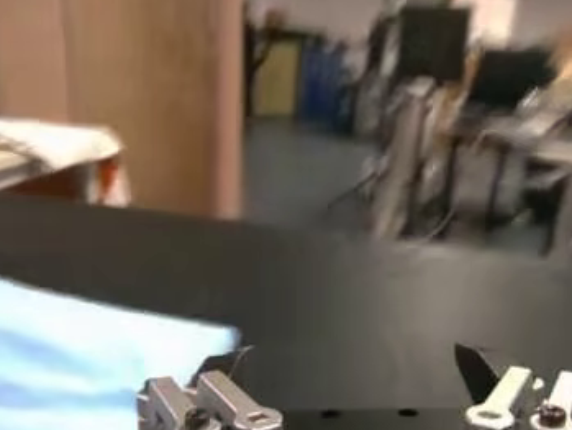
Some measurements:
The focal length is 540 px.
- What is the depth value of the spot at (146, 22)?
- The depth is 77.9 inches.
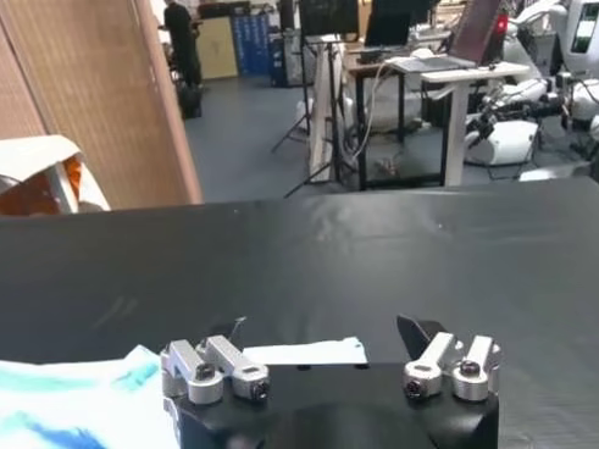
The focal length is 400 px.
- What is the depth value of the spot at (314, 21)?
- The depth is 79.6 inches.
